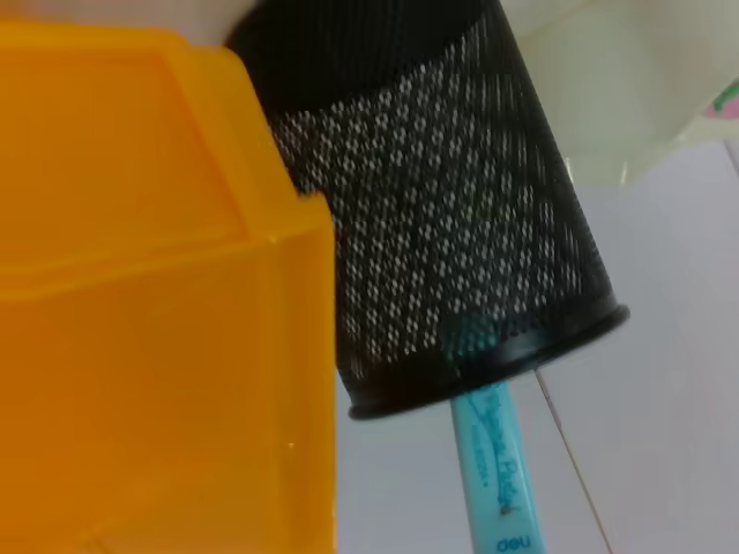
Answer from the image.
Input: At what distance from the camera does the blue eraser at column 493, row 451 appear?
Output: approx. 15.8 centimeters
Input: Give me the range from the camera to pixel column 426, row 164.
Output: approx. 16.3 centimeters
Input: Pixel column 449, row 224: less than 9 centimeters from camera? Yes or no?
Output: no
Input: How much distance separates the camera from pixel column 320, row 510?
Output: approx. 13.8 centimeters
